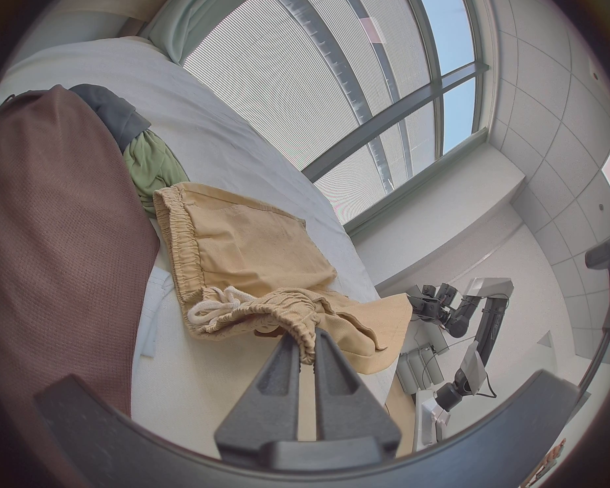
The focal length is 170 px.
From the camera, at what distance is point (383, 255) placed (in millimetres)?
2019

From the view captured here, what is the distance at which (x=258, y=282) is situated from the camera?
0.693 feet

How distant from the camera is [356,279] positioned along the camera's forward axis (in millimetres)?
819

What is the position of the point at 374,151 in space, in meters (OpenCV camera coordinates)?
(0.687, -0.910, 1.484)

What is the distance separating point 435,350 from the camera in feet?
5.491

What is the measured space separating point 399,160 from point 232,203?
6.737 ft

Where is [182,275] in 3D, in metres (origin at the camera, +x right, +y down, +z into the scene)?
(-0.127, 0.033, 0.151)

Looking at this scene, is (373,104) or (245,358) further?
(373,104)

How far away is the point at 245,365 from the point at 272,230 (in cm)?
25.0

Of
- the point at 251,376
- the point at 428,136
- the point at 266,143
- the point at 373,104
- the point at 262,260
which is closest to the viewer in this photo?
the point at 251,376

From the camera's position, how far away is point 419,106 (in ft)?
3.532

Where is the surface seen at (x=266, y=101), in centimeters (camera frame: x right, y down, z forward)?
(-25.6, -94.1, 89.9)

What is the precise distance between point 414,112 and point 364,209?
130.6 centimetres

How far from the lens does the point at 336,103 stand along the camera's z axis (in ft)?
3.499

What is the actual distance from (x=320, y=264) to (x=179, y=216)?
14.58 inches

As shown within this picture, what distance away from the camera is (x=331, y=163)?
4.646 ft

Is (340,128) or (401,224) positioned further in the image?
(401,224)

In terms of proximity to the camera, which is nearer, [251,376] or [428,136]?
[251,376]

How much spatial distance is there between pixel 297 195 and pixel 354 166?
1.087m

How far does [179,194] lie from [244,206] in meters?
0.139

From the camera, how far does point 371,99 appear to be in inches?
43.11

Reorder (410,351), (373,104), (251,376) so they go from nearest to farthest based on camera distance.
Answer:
1. (251,376)
2. (373,104)
3. (410,351)

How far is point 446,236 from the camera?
5.417 feet
